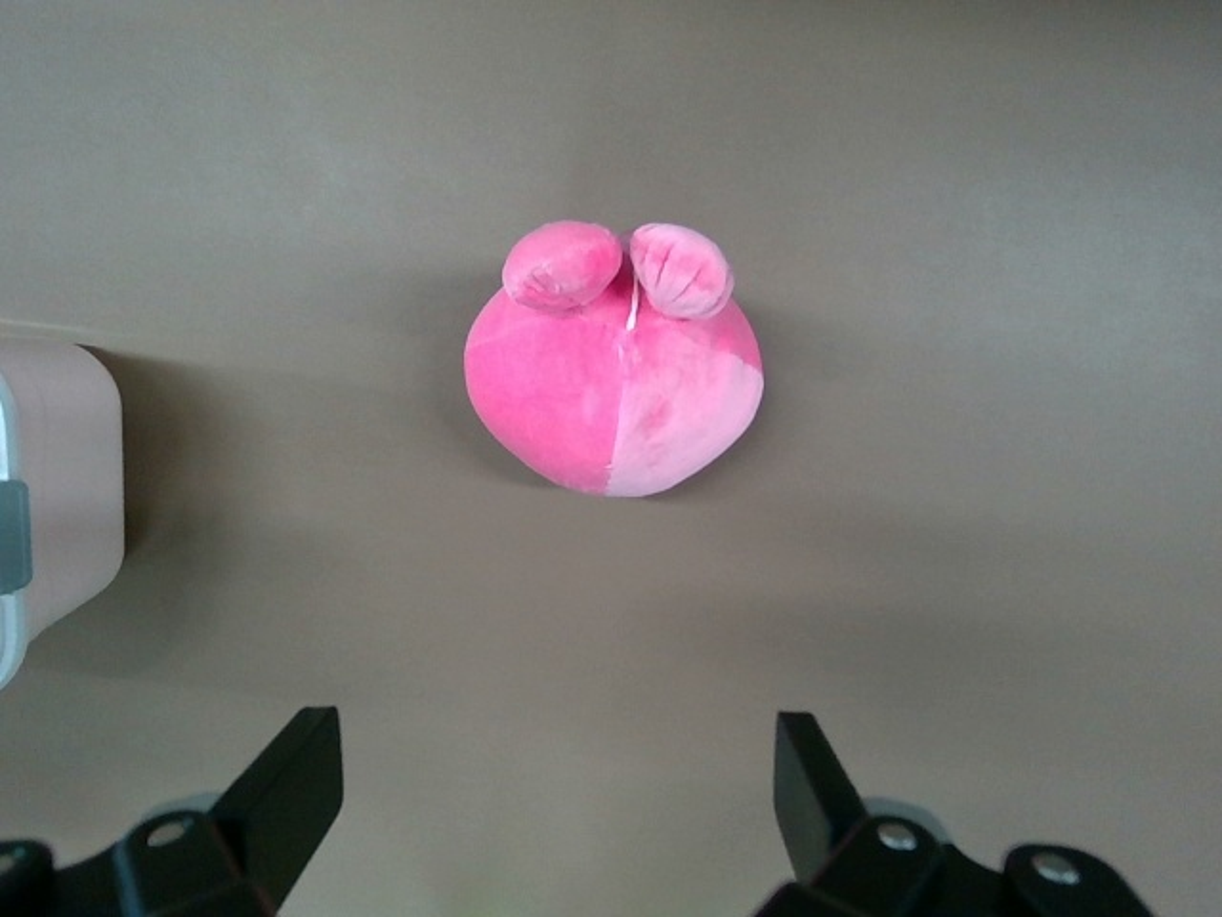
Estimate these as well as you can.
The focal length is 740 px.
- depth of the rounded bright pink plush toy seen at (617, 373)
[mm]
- 391mm
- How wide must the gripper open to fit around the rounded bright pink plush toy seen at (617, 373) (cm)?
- 18.1cm
